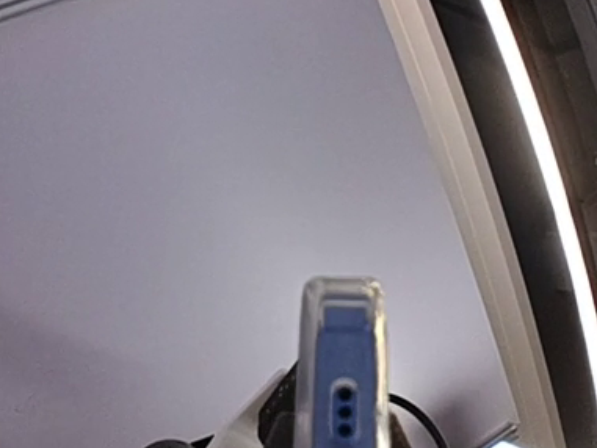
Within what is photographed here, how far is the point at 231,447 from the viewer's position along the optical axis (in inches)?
12.19

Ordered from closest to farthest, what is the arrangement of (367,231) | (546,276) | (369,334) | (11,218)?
(369,334) < (11,218) < (367,231) < (546,276)

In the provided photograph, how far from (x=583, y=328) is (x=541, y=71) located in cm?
136.5

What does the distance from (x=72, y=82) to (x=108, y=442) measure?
558 millimetres

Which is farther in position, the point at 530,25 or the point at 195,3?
the point at 530,25

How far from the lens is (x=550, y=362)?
2.87 m

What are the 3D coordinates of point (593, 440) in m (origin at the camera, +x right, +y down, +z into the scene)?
(1.775, 1.394, 2.784)

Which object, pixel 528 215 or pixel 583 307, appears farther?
pixel 528 215

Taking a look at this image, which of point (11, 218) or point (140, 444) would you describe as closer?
point (11, 218)

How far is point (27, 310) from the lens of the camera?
2.380ft

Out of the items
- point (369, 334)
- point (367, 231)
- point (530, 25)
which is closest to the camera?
point (369, 334)

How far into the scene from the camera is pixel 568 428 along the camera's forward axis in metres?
2.91

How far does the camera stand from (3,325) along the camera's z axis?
71.3cm

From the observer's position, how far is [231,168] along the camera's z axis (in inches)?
32.46

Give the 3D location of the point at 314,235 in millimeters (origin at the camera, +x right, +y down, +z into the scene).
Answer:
(25, 19, 870)

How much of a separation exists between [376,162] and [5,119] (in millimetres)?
609

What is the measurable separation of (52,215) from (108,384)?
10.55 inches

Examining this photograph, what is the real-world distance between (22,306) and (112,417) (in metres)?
0.22

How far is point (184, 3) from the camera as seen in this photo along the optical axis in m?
0.79

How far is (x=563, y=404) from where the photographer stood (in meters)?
2.88

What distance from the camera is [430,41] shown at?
8.147ft

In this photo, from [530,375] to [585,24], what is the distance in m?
1.92

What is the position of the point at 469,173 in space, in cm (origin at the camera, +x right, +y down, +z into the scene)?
(86.6, -25.0, 260.9)
